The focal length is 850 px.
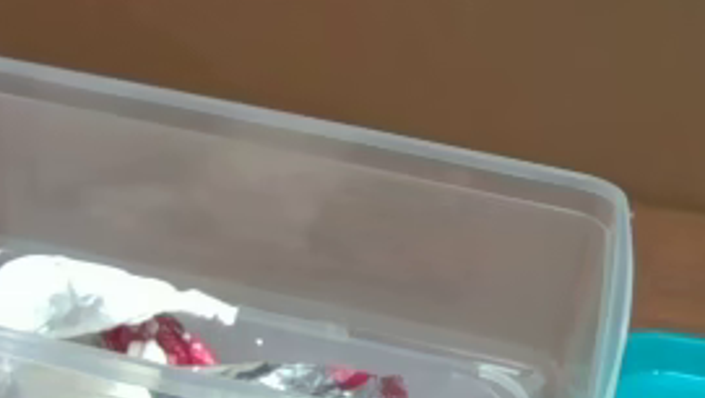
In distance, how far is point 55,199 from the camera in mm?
430

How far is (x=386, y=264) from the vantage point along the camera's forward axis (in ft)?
1.308

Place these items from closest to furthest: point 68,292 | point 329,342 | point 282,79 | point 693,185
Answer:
point 68,292, point 329,342, point 693,185, point 282,79

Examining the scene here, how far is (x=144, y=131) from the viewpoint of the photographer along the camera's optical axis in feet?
1.329

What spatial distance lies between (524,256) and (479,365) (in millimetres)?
62

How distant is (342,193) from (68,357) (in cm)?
17.2

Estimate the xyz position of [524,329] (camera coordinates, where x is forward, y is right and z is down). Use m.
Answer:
(0.399, 0.083, 0.063)

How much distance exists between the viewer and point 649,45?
55.2 cm

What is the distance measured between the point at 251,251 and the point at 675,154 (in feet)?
1.051

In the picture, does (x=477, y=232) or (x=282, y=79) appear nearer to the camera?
(x=477, y=232)

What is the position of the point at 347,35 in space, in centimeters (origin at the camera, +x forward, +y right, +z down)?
(61.5, -0.1, -11.3)

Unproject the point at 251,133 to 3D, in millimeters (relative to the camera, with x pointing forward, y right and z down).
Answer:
(386, -42, -27)

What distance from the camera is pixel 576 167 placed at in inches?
23.60

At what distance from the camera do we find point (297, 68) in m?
0.637

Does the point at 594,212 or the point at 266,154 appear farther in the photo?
the point at 266,154

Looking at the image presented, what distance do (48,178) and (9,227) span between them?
0.035 meters

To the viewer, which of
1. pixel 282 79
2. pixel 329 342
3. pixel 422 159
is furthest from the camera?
pixel 282 79

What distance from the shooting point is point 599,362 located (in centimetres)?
23.8

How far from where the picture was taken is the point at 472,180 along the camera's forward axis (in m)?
0.362

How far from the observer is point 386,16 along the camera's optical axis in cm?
60.1

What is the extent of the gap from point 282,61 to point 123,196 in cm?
24.6

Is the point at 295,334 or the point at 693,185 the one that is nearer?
the point at 295,334

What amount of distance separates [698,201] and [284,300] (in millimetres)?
325
